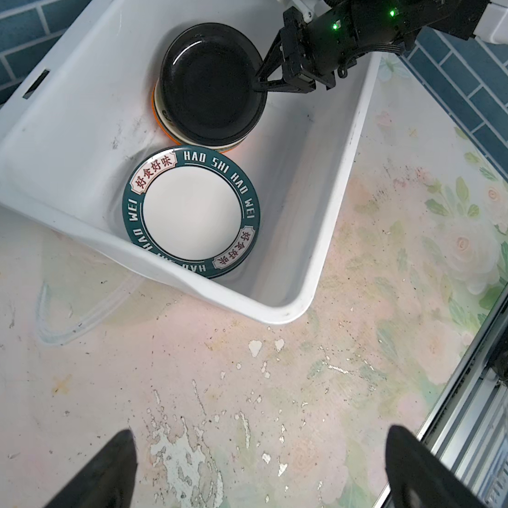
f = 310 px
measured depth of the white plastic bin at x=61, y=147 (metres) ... 0.32
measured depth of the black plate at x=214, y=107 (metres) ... 0.44
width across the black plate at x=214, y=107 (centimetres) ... 13
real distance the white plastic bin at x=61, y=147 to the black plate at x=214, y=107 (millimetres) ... 206
